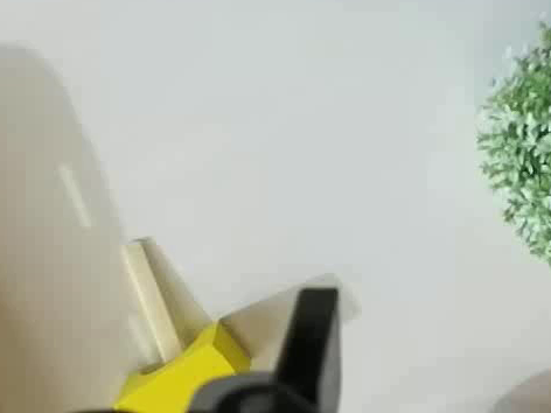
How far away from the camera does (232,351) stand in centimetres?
44.6

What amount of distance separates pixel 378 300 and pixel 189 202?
0.111 meters

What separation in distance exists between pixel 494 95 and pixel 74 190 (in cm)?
21.2

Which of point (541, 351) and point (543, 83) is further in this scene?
point (541, 351)

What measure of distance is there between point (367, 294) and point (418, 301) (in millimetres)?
28

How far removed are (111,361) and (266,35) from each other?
0.189 m

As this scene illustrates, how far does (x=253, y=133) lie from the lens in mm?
434

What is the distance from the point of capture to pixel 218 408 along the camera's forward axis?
0.380ft

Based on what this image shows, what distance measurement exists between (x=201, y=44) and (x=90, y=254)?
0.397 feet

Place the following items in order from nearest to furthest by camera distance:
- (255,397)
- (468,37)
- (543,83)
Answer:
1. (255,397)
2. (543,83)
3. (468,37)

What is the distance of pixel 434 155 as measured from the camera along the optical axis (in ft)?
1.422

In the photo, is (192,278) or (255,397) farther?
(192,278)

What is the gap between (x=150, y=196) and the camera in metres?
0.444

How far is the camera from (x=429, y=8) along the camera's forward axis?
1.361 feet

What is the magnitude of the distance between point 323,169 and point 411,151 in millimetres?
46

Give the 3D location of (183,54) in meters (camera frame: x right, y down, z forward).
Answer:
(-0.042, -0.073, 0.426)

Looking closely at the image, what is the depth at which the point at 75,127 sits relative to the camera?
0.437 m

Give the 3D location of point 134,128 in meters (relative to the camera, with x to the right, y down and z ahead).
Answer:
(-0.067, -0.038, 0.436)

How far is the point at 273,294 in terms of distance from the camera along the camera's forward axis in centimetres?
45.6

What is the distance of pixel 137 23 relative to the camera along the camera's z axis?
42.3cm

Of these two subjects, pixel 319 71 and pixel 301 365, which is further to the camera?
pixel 319 71

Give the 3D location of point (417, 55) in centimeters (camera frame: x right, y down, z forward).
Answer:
(7.0, -7.5, 42.1)

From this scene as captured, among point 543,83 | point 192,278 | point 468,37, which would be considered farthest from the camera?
point 192,278
